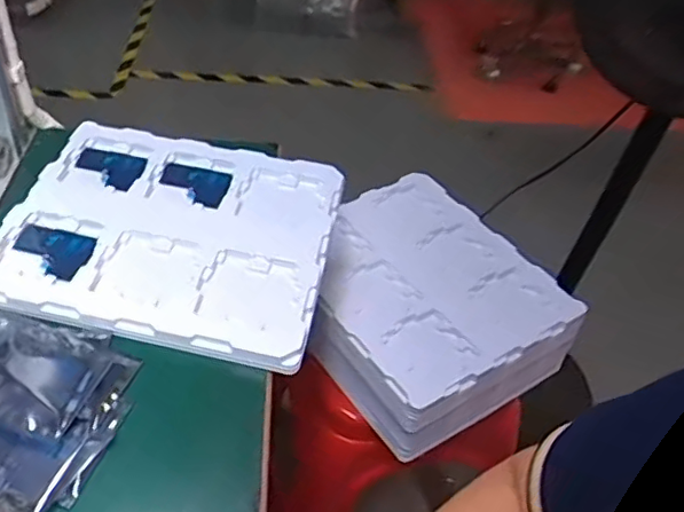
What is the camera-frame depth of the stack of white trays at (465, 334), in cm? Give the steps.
Opposite edges: (344, 203), (508, 403)
True span parallel to the image plane: about 34.9 cm
Span in pixels = sqrt((508 - 344)^2 + (403 - 203)^2) = 259 px
Focal length: about 650 px
Distance = focal length * true span / span in pixels = 650 * 34.9 / 259 = 87.6 cm
